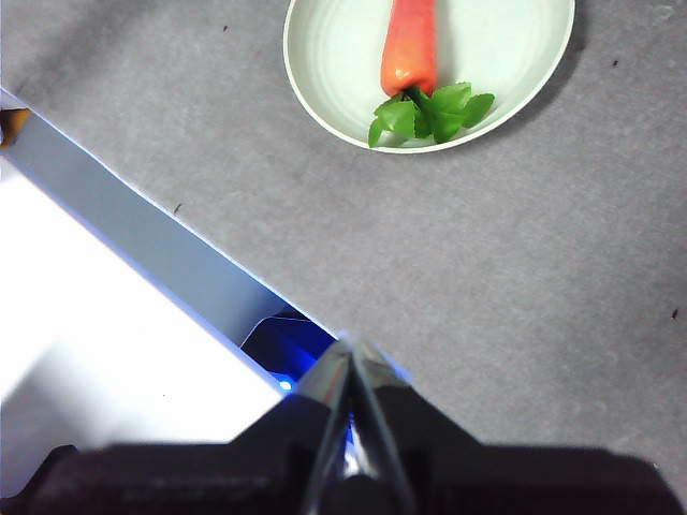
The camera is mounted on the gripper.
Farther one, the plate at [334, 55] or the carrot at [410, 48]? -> the plate
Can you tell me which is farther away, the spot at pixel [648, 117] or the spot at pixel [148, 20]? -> the spot at pixel [148, 20]
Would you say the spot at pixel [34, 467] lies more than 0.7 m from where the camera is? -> no
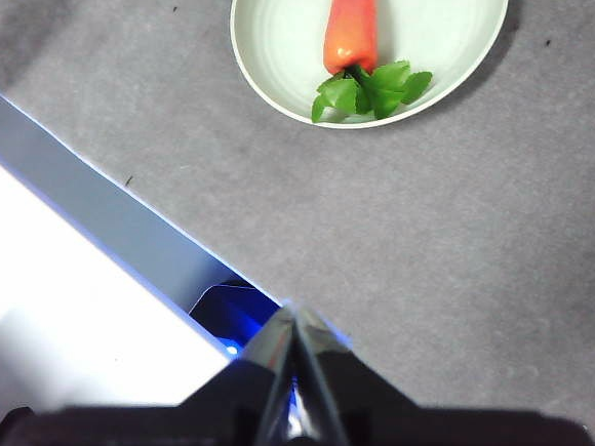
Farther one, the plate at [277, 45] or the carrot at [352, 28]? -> the plate
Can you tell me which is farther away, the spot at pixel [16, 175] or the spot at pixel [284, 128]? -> the spot at pixel [16, 175]
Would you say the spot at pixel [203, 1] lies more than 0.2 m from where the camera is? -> yes
